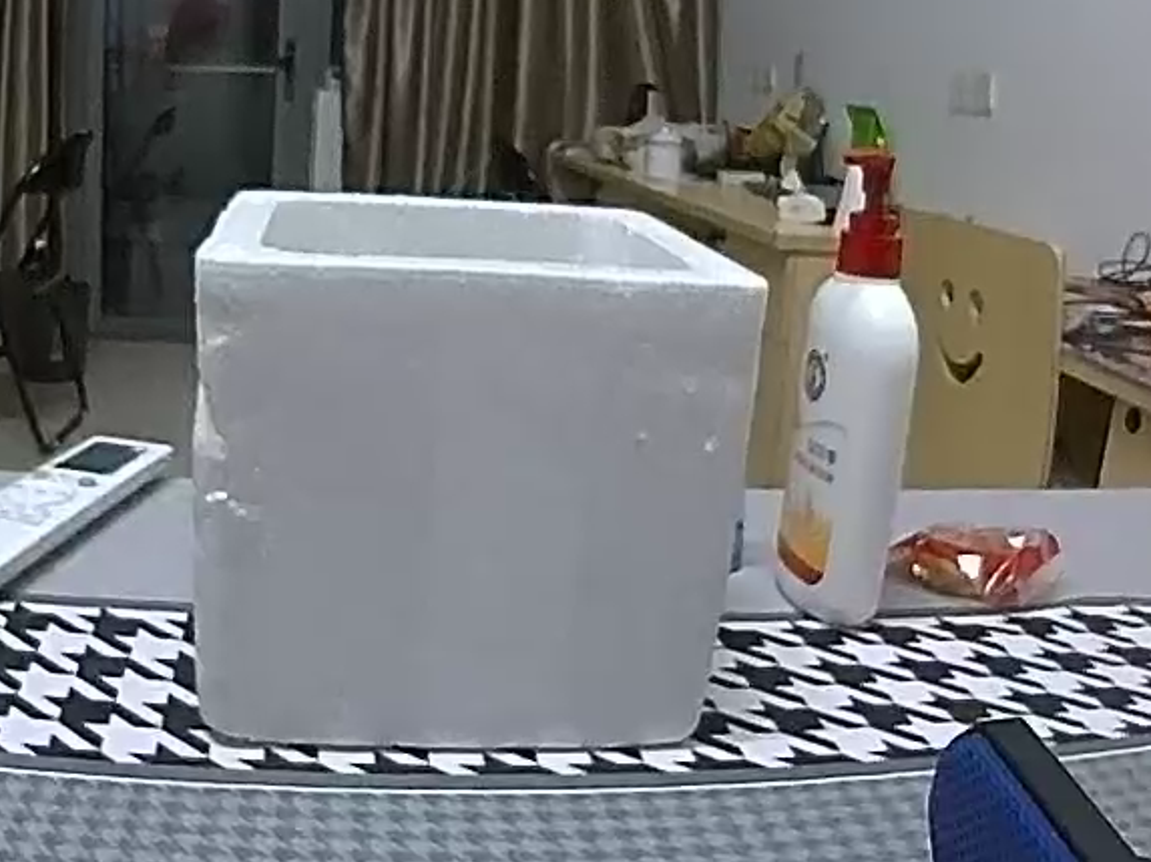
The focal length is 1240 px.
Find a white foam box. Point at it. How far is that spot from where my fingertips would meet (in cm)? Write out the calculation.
Where the fingertips would meet: pixel (415, 692), depth: about 13.1 cm
White foam box: pixel (469, 426), depth: about 37.0 cm
Forward = object depth - fingertip depth = 37.0 - 13.1 = 23.9 cm
Right of the fingertips: about 1.6 cm
Down from the fingertips: about -1.8 cm
Straight-line distance = sqrt(forward^2 + right^2 + down^2) = sqrt(23.9^2 + 1.6^2 + (-1.8)^2) = 24.0 cm
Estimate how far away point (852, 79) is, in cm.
291.5
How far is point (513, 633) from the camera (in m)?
0.389
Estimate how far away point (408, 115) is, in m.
3.896
